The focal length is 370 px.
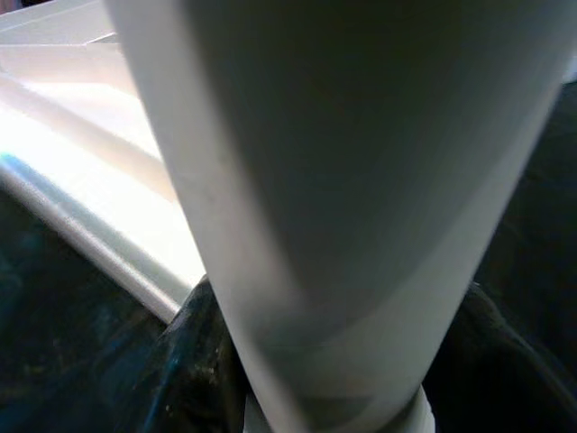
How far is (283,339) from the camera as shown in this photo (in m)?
0.055

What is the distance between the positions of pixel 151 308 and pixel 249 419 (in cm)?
7.7

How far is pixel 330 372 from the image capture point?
56 mm

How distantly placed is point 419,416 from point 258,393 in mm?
30

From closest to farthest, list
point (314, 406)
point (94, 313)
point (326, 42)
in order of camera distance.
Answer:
point (326, 42), point (314, 406), point (94, 313)

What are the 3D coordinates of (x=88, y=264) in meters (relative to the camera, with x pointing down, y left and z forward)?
(0.022, 0.083, 0.150)

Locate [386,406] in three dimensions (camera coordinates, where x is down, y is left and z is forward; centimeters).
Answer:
(3.3, -1.6, 6.2)

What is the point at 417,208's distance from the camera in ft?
0.161

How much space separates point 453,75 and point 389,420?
0.058m

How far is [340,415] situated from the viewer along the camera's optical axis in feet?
0.199

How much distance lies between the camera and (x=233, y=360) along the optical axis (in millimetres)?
64

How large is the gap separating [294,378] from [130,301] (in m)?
0.099

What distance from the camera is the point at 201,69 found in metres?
0.044

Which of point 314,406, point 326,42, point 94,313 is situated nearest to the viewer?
point 326,42

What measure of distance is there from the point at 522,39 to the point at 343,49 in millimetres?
20

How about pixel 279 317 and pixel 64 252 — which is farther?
pixel 64 252

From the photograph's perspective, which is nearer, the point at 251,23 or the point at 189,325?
the point at 251,23

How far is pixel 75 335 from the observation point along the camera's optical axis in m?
0.130

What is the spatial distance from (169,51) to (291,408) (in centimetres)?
5.8

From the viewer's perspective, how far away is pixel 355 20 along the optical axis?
0.036m

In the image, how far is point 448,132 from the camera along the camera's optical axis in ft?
0.145

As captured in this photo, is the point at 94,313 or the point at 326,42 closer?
the point at 326,42

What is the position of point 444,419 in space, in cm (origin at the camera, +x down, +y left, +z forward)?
(3.6, -2.7, 6.3)
